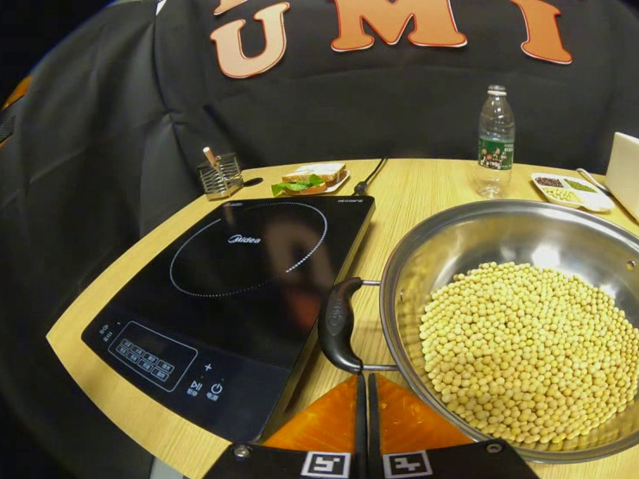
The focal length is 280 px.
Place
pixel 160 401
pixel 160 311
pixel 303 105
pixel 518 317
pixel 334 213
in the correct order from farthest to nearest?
pixel 303 105, pixel 334 213, pixel 160 311, pixel 518 317, pixel 160 401

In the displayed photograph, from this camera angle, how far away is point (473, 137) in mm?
592

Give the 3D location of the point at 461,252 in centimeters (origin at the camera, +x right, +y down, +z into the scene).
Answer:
(13.3, 1.2, 23.6)

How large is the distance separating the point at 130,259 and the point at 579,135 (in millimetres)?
1124

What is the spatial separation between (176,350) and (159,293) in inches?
3.63

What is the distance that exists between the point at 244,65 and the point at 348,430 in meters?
0.92

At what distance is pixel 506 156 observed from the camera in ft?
1.11

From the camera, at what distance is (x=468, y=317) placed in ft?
0.63

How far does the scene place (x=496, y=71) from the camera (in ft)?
1.51

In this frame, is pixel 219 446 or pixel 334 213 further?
pixel 334 213

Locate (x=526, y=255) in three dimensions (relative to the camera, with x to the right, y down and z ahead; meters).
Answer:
(0.211, 0.015, 0.226)

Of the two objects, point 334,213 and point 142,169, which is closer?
point 334,213

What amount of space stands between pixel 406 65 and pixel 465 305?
663 millimetres

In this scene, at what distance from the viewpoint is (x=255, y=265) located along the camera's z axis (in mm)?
256

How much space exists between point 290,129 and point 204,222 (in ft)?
1.65

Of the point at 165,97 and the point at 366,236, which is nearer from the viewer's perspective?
the point at 366,236

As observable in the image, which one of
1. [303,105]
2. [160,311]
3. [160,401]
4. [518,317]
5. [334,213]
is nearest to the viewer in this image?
[160,401]

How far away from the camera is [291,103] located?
0.70 metres

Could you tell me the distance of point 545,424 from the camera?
8.7 cm

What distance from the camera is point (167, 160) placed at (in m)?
0.82

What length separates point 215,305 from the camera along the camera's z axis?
213 mm

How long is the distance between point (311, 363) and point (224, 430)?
97 millimetres

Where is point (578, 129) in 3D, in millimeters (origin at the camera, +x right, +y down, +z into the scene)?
(673, -370, 438)
